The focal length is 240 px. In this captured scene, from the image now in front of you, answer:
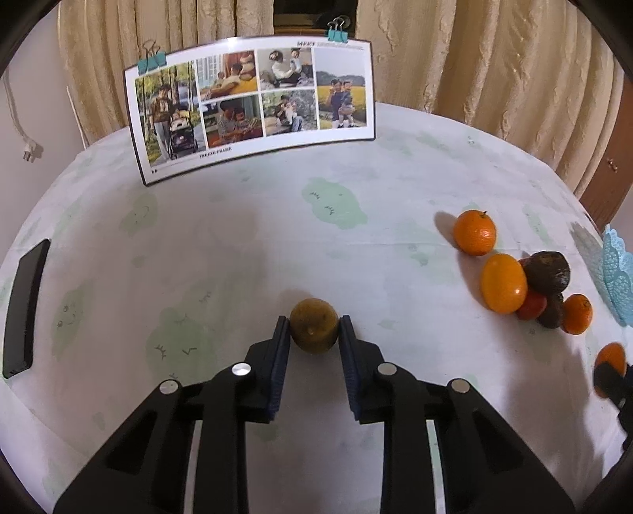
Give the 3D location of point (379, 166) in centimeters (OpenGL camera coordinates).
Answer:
(7.3, 10.5, -25.0)

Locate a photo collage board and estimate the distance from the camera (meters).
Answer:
(253, 107), 0.221 meters

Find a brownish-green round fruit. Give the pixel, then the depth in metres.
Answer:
(315,330), 0.112 metres

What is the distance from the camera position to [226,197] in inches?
8.04

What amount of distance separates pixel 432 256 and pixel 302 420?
0.476ft

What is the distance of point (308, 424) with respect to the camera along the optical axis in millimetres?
101

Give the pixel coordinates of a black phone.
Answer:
(26, 308)

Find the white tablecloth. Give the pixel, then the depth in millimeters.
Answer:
(237, 257), 164 millimeters

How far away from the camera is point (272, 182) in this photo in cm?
22.1

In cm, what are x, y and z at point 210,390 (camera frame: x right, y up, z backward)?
(-3.4, -4.3, -6.7)

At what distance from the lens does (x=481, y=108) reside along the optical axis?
1.682ft

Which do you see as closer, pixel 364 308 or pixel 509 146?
pixel 364 308

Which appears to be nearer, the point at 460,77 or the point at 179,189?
the point at 179,189

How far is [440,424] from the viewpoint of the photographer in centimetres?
6.0

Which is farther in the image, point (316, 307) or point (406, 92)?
point (406, 92)

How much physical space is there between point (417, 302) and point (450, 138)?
35.0 centimetres

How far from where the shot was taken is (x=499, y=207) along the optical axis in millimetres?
227

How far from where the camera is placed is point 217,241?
6.79 inches

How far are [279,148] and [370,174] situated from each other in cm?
10.8

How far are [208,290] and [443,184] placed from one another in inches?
10.13

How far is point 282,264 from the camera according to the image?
0.16 meters
